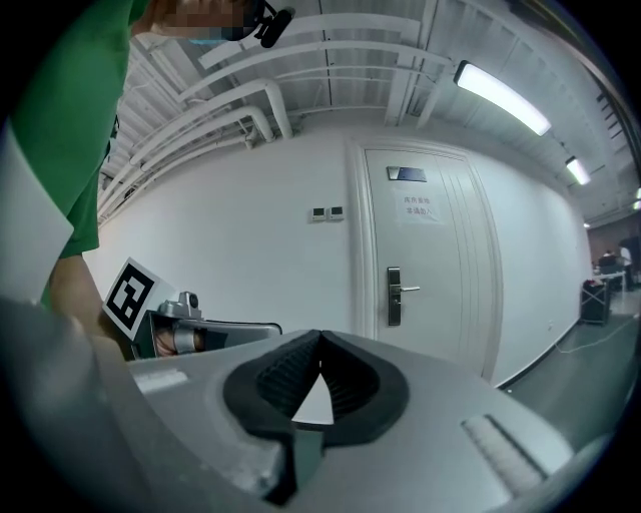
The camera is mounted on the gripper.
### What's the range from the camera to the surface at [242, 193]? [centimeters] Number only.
102

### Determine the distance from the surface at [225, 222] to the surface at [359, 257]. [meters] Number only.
0.97

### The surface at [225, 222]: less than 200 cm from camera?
yes

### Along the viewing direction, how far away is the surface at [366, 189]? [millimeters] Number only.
904

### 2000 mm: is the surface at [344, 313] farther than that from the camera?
no

